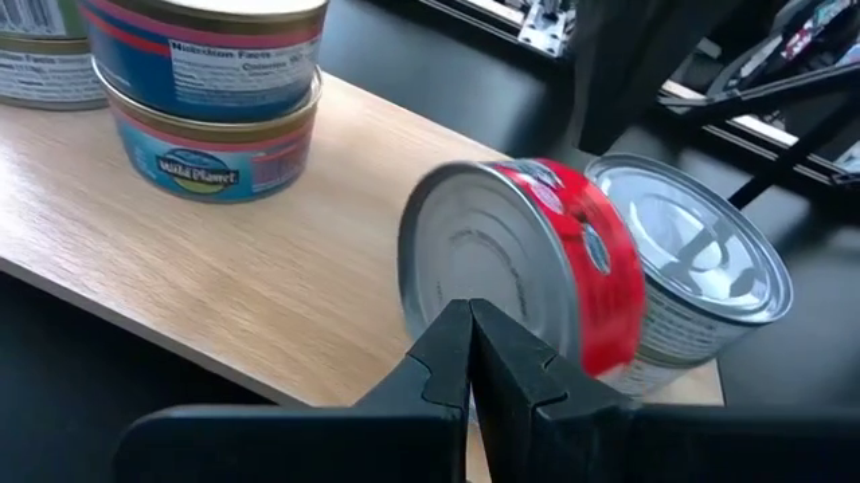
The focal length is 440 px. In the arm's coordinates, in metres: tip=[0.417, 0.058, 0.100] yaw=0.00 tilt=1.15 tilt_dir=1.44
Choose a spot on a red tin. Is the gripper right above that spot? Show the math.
Red tin: at (578, 255)
Where the gripper would land: (414, 418)
Gap right in the image: about 0.020 m
Gap up in the image: about 0.008 m
Image right, in the arm's axes = (cos(yaw), sin(yaw)) = (cos(0.00), sin(0.00)) = (1.000, 0.000)
Image up, in the arm's axes = (-sin(yaw), cos(yaw)) = (0.000, 1.000)
Move = gap right * image right + gap up * image up = 0.020 * (1.000, 0.000) + 0.008 * (0.000, 1.000) = (0.020, 0.008) m
New position = tip + move = (0.417, 0.058) + (0.020, 0.008) = (0.437, 0.066) m
Length of the move = sqrt(0.020^2 + 0.008^2) = 0.022 m
Lined up (within 0.02 m)? 0.022 >= 0.02, so no
